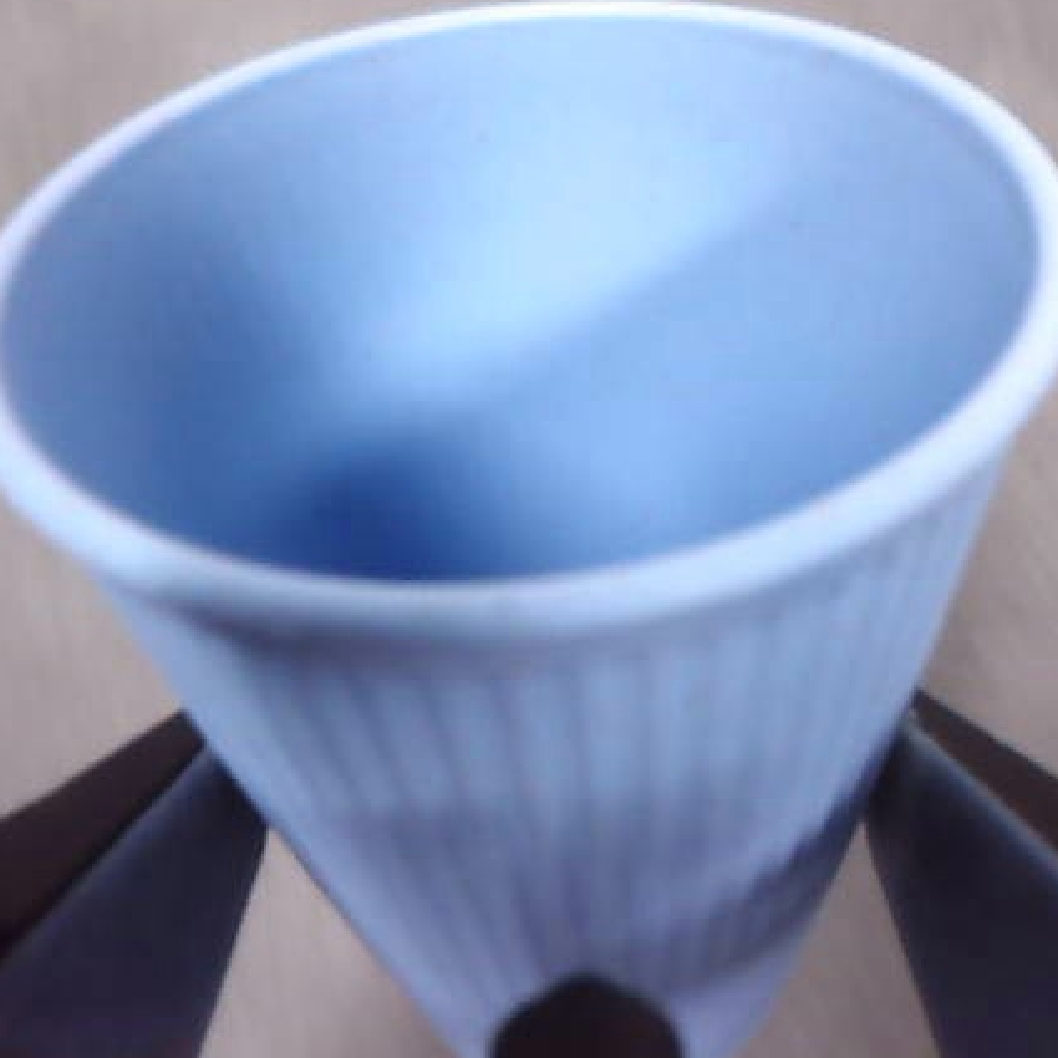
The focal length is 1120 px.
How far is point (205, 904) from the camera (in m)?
0.108
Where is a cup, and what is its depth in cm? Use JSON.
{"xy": [519, 392], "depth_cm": 13.2}
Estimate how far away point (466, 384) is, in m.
0.131
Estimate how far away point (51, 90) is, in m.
0.330
